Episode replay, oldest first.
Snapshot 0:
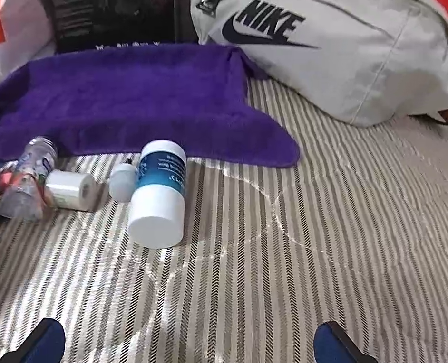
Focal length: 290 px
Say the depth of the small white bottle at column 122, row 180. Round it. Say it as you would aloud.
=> twenty-one centimetres
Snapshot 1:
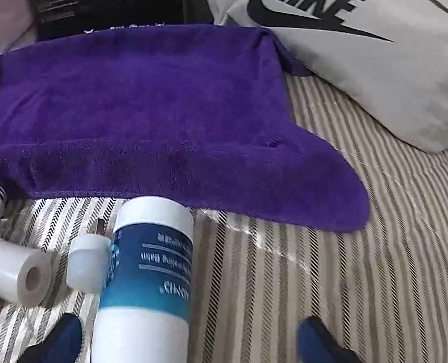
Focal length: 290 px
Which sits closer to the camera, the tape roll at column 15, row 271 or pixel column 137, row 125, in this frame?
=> the tape roll at column 15, row 271
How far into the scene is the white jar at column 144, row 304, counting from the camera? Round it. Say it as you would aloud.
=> nine centimetres
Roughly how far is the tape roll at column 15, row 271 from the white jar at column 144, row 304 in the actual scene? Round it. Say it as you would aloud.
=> six centimetres
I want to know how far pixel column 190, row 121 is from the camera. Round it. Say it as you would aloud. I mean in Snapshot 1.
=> twenty centimetres
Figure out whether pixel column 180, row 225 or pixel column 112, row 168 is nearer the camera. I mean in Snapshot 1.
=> pixel column 180, row 225
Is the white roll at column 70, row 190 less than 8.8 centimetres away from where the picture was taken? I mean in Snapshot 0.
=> nope
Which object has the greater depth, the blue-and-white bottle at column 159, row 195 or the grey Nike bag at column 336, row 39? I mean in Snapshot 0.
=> the grey Nike bag
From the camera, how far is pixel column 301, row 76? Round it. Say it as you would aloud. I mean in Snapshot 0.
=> thirty-two centimetres
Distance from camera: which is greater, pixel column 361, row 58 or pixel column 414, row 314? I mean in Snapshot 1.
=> pixel column 361, row 58
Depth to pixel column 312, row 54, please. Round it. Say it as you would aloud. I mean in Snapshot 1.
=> twenty-four centimetres
